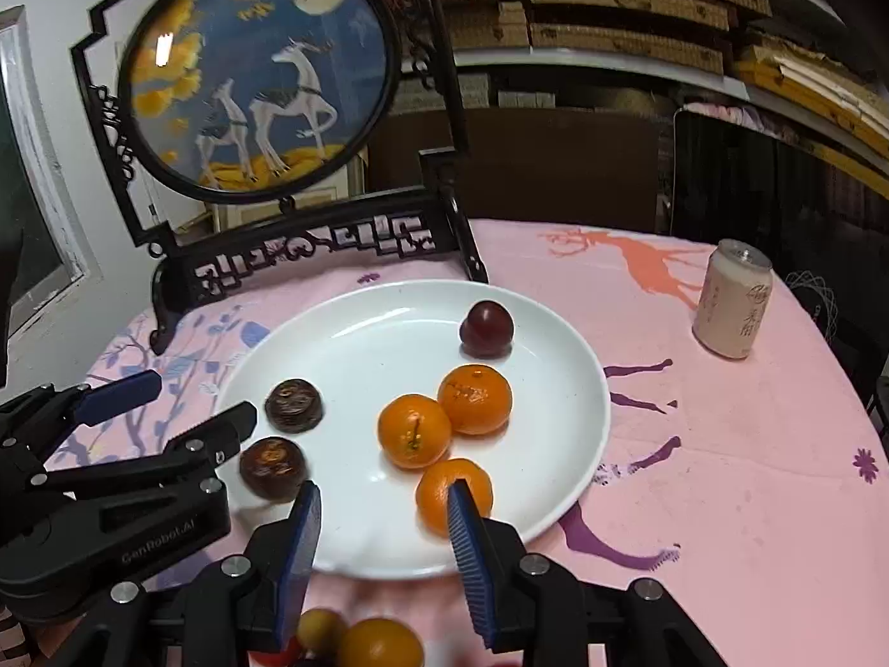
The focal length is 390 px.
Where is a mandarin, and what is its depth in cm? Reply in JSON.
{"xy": [475, 397], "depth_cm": 21.9}
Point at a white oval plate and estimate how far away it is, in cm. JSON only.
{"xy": [376, 345], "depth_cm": 32.2}
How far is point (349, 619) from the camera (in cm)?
17.2
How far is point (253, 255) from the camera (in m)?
0.429
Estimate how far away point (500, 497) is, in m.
0.202
